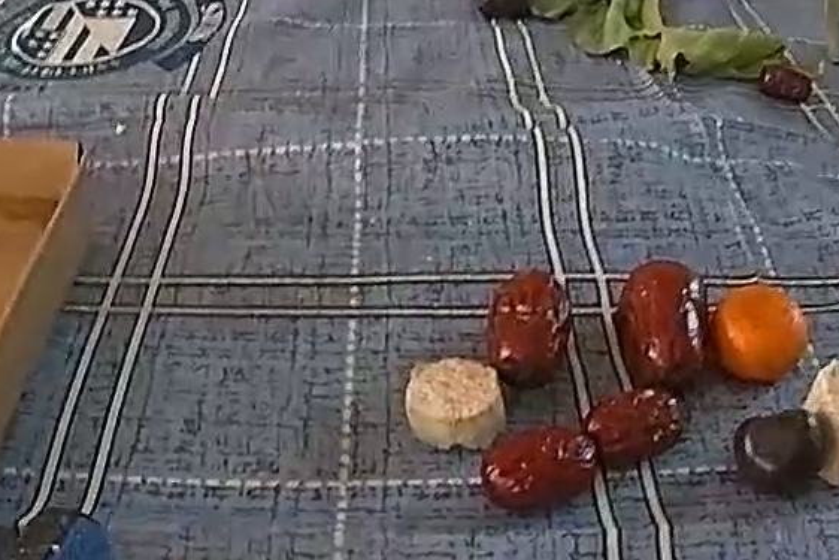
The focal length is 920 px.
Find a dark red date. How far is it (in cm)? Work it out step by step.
Location: (539, 463)
Edge pixels: (482, 475), (597, 462)
Apparent size = sqrt((597 - 482)^2 + (475 - 462)^2) = 116 px
Actual size: about 3.2 cm
Distance from the camera = focal length * actual size / apparent size = 920 * 3.2 / 116 = 25.4 cm
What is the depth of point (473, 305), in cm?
31.0
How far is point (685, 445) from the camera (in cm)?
26.7
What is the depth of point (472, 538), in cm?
23.1
